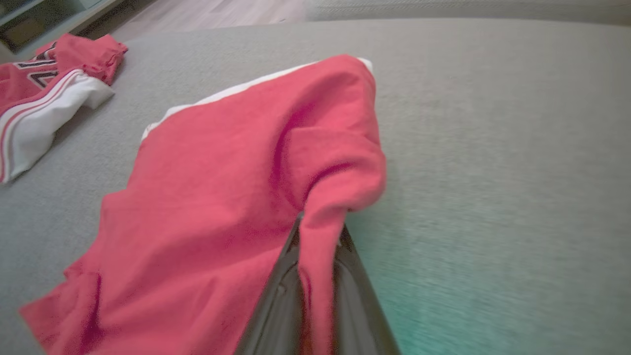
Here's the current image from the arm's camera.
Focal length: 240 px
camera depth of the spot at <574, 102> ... 16.3cm
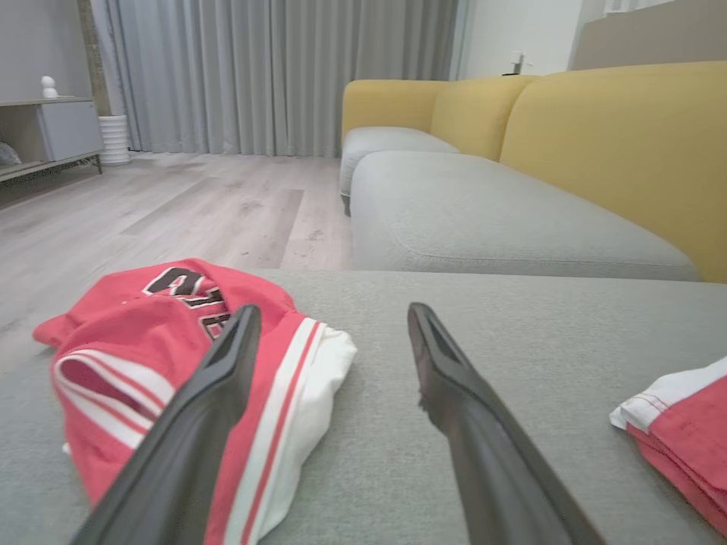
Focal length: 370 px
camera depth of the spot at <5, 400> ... 24.2cm
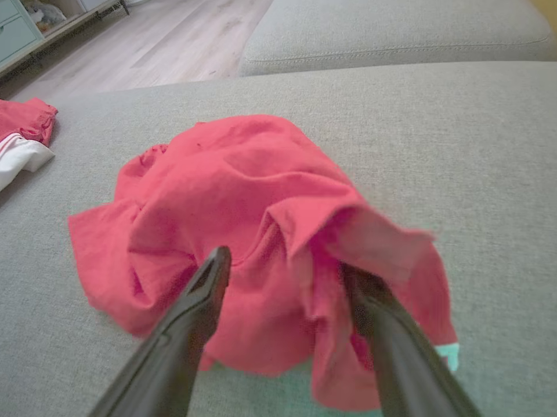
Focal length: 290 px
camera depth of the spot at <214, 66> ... 147.3cm
